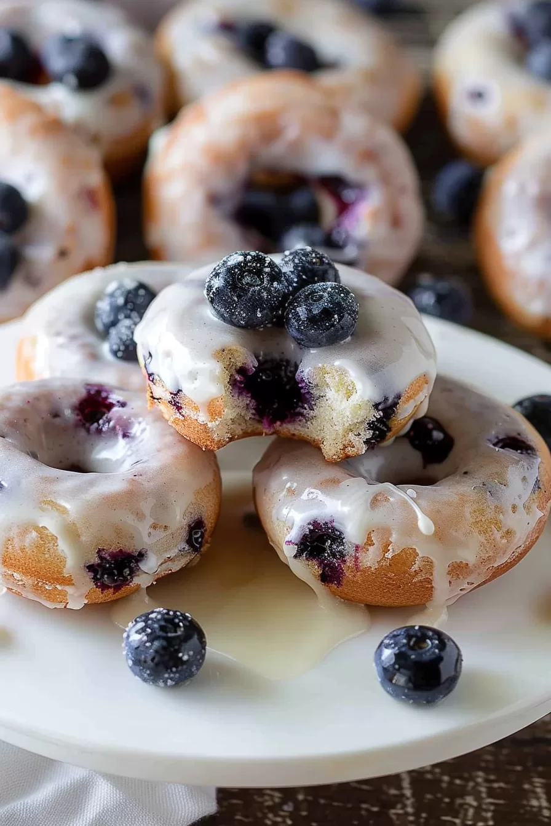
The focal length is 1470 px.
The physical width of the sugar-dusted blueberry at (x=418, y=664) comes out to 18 millimetres.
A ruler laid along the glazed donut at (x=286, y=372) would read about 67 millimetres.
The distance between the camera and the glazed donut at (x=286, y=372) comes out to 338 millimetres.
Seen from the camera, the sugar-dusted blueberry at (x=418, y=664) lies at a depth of 306 millimetres.
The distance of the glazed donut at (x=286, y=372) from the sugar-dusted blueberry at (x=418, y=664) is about 75 millimetres.
